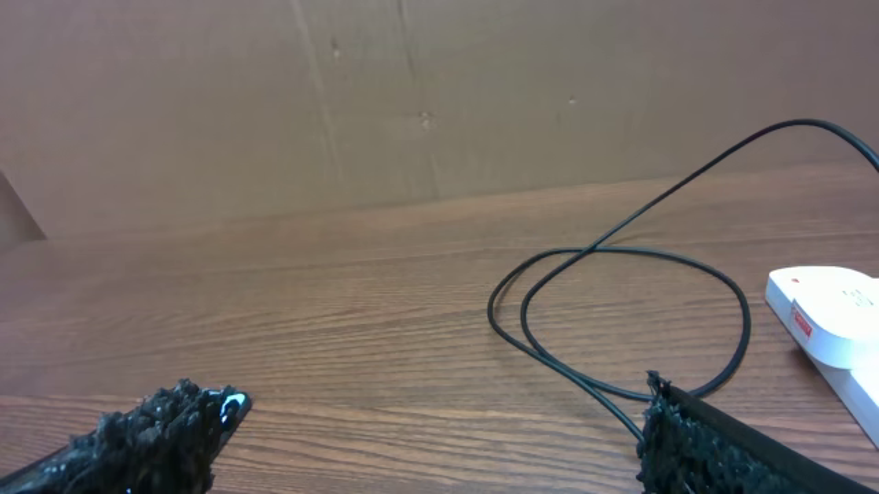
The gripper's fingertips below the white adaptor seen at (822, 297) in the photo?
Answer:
Yep
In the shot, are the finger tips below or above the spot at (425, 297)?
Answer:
Below
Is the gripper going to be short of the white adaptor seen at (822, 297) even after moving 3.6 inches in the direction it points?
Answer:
Yep
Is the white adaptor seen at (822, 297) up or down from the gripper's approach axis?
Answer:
Down
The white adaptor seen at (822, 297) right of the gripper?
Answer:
Yep
